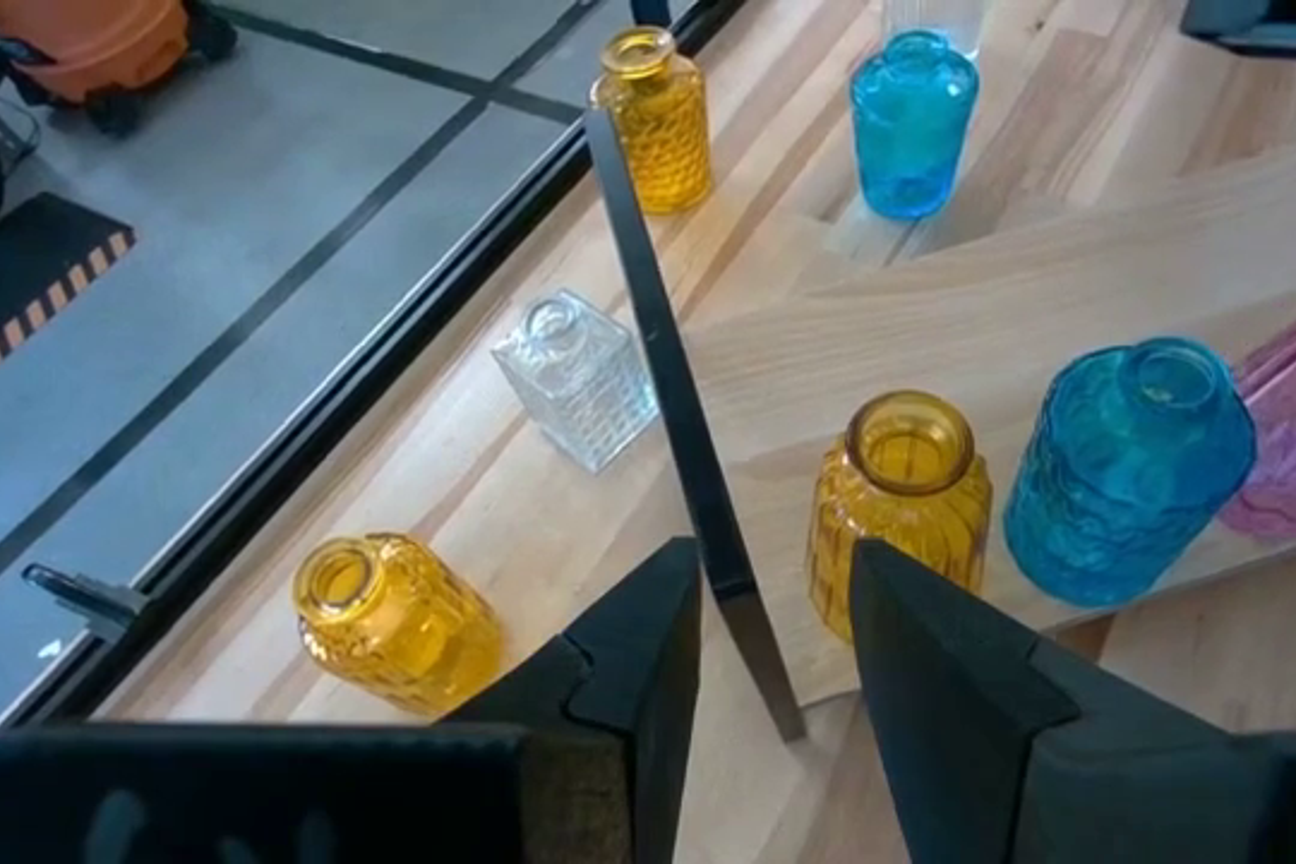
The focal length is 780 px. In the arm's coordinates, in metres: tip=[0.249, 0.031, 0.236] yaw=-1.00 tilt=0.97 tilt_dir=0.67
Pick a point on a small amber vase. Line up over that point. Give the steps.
Small amber vase: pixel (906, 488)
Where the gripper would land: (831, 838)
Offset right in the image: about 0.030 m
Offset up in the image: about 0.066 m
Image right, in the arm's axes = (cos(yaw), sin(yaw)) = (cos(-1.00), sin(-1.00)) = (0.540, -0.841)
Image up, in the arm's axes = (-sin(yaw), cos(yaw)) = (0.841, 0.540)
Move = offset right * image right + offset up * image up = 0.030 * (0.540, -0.841) + 0.066 * (0.841, 0.540) = (0.072, 0.010) m
Goal = tip + move = (0.249, 0.031) + (0.072, 0.010) = (0.321, 0.041) m
Distance to move = sqrt(0.072^2 + 0.010^2) = 0.073 m
Lined up before moving (within 0.02 m)? 0.073 >= 0.02, so no
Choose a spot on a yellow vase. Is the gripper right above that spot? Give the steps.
Yellow vase: pixel (649, 87)
Where the gripper would land: (831, 838)
Offset right in the image: about -0.068 m
Offset up in the image: about 0.377 m
Image right, in the arm's axes = (cos(yaw), sin(yaw)) = (cos(-1.00), sin(-1.00)) = (0.540, -0.841)
Image up, in the arm's axes = (-sin(yaw), cos(yaw)) = (0.841, 0.540)
Move = offset right * image right + offset up * image up = -0.068 * (0.540, -0.841) + 0.377 * (0.841, 0.540) = (0.280, 0.261) m
Goal = tip + move = (0.249, 0.031) + (0.280, 0.261) = (0.529, 0.292) m
Distance to move = sqrt(0.280^2 + 0.261^2) = 0.383 m
Lined up (within 0.02 m)? 0.383 >= 0.02, so no
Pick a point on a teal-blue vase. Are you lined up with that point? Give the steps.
Teal-blue vase: pixel (1138, 454)
Where the gripper would land: (831, 838)
Offset right in the image: about 0.102 m
Offset up in the image: about 0.081 m
Image right, in the arm's axes = (cos(yaw), sin(yaw)) = (cos(-1.00), sin(-1.00)) = (0.540, -0.841)
Image up, in the arm's axes = (-sin(yaw), cos(yaw)) = (0.841, 0.540)
Move = offset right * image right + offset up * image up = 0.102 * (0.540, -0.841) + 0.081 * (0.841, 0.540) = (0.123, -0.042) m
Goal = tip + move = (0.249, 0.031) + (0.123, -0.042) = (0.372, -0.011) m
Distance to move = sqrt(0.123^2 + (-0.042)^2) = 0.130 m
Lined up (within 0.02 m)? 0.130 >= 0.02, so no
